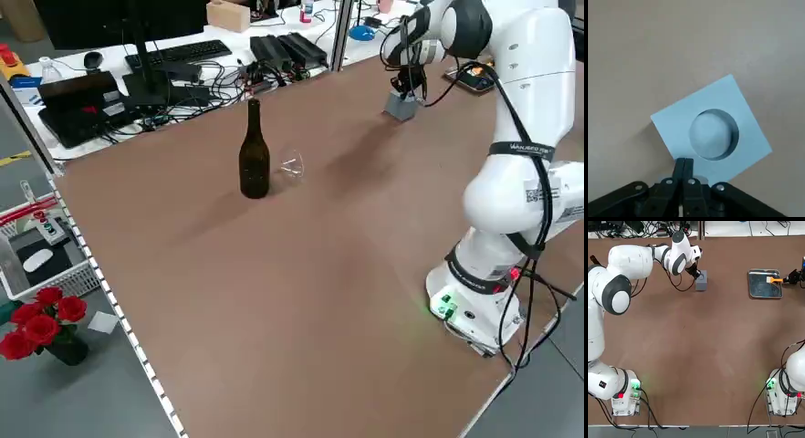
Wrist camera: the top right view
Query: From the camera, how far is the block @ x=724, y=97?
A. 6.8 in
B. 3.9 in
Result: A. 6.8 in
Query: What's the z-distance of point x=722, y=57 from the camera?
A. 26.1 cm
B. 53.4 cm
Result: A. 26.1 cm
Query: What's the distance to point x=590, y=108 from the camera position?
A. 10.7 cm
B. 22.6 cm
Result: B. 22.6 cm
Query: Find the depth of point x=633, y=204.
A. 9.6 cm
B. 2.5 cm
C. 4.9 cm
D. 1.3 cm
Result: A. 9.6 cm
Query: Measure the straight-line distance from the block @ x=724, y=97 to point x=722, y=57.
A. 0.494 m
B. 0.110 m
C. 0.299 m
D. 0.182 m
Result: B. 0.110 m
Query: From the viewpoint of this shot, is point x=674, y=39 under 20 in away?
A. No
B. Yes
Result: B. Yes
